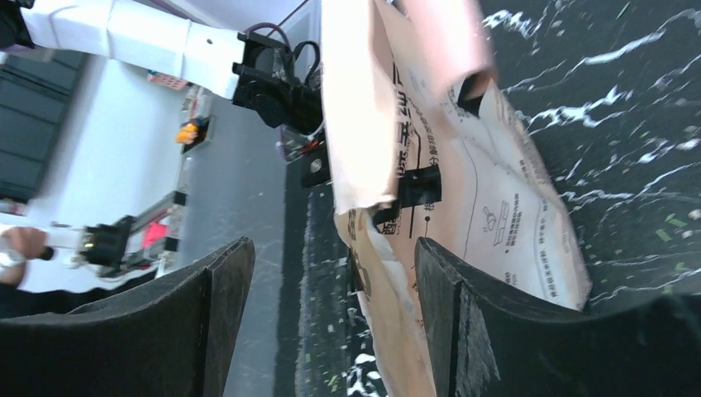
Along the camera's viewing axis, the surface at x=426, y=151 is 16 cm out.
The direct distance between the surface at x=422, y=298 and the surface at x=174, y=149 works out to 255 cm.
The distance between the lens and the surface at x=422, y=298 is 13 cm.
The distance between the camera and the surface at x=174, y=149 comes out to 235 cm.
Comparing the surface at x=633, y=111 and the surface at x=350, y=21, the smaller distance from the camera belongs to the surface at x=350, y=21.
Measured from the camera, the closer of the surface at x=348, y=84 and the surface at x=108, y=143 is the surface at x=348, y=84.
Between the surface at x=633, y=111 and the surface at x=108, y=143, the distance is 249 cm.
